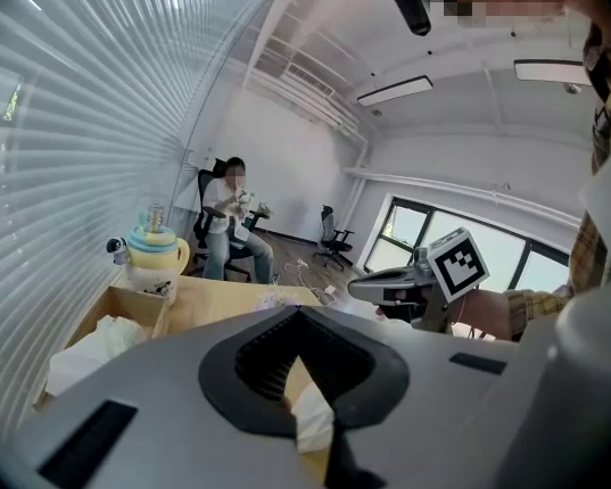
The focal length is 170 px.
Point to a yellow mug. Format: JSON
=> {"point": [153, 256]}
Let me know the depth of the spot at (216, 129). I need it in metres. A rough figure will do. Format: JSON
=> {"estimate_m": 1.5}
